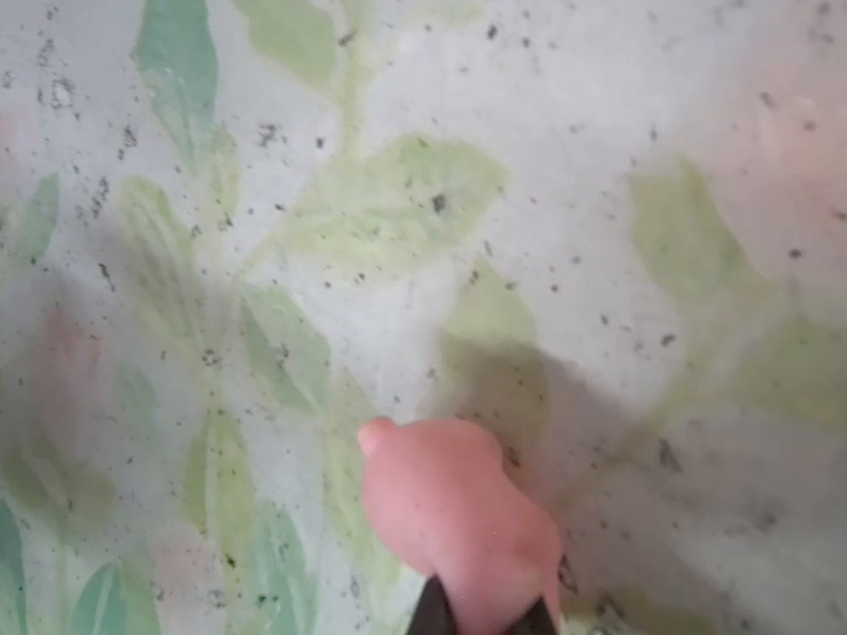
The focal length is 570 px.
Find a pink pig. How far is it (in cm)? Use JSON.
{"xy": [452, 516], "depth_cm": 9.2}
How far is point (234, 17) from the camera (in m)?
0.147
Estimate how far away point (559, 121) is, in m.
0.109
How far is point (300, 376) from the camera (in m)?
0.140
